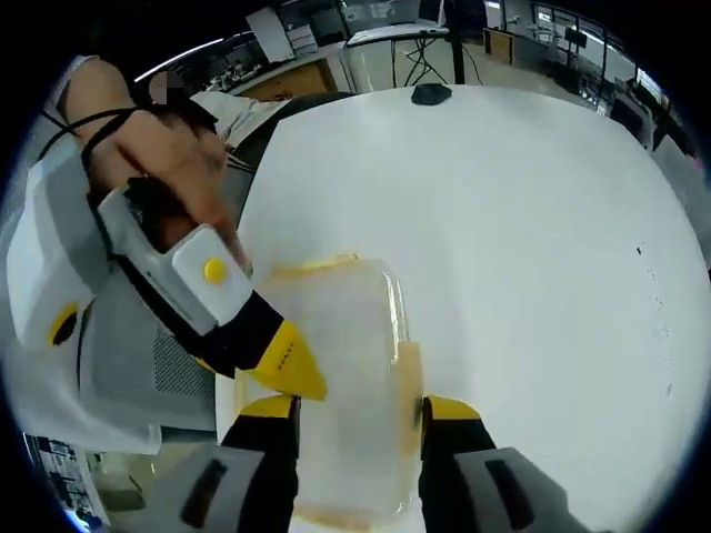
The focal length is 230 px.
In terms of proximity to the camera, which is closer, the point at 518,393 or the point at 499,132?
the point at 518,393

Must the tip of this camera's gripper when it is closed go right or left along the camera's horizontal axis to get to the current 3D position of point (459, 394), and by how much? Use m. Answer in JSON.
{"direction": "right", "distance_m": 0.071}

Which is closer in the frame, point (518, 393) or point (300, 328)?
point (518, 393)

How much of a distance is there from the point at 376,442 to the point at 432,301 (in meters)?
0.133

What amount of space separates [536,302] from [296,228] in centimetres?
27.7

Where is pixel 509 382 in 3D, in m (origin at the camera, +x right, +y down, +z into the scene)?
(0.127, 0.084, 0.154)

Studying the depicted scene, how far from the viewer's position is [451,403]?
8.3 centimetres

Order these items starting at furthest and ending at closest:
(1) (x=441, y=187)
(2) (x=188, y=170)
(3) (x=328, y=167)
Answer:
(3) (x=328, y=167) → (1) (x=441, y=187) → (2) (x=188, y=170)

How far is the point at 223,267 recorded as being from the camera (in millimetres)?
70

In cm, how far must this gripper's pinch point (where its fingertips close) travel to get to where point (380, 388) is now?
6.4

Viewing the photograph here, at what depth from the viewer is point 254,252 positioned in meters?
0.280

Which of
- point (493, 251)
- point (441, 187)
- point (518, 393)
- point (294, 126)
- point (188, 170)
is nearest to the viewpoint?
point (188, 170)

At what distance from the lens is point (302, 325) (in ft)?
0.731

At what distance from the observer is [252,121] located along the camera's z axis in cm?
65.3

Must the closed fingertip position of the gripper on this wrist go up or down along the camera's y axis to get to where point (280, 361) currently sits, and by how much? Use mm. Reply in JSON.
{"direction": "up", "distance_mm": 25}

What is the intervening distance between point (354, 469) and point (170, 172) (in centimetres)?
23.6

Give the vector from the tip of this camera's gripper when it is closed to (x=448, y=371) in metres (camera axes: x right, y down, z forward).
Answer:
(0.063, 0.018, 0.046)

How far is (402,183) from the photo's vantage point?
0.866ft

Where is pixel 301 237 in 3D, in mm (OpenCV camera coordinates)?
(-67, -54, 268)

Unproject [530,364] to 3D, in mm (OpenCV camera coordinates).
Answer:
(149, 71, 153)

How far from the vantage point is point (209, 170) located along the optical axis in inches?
3.17

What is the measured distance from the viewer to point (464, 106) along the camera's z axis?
31.9 cm

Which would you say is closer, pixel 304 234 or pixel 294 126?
pixel 304 234

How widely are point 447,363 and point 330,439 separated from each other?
121 mm

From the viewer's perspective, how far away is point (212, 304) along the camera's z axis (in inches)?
2.63

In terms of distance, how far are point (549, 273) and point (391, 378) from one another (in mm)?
186

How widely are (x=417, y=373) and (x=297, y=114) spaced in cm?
58.3
